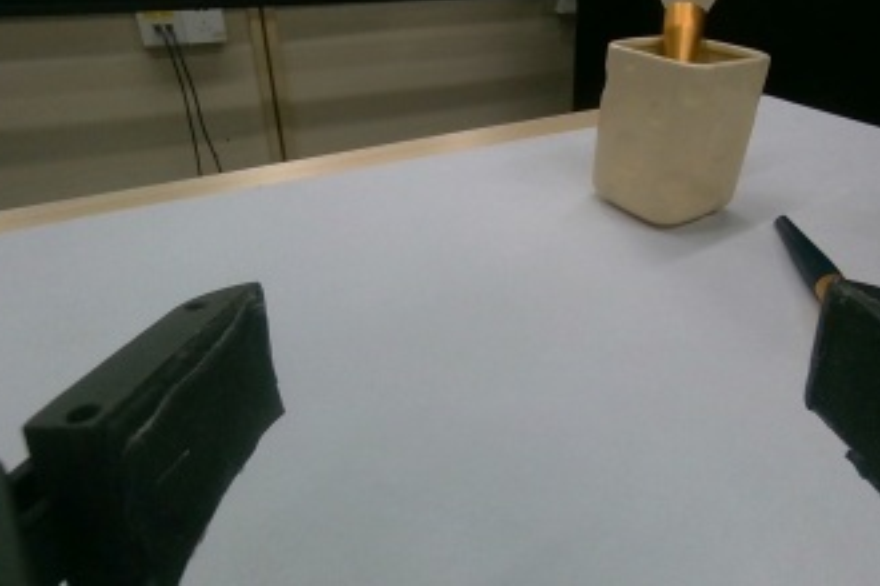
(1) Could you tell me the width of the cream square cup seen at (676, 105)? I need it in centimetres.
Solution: 9.8cm.
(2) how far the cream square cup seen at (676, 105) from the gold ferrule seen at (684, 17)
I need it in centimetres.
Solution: 8.5cm.
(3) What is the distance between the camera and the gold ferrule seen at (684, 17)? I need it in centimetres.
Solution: 38.5cm.
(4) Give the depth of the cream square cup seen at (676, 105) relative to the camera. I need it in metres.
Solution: 0.342m.
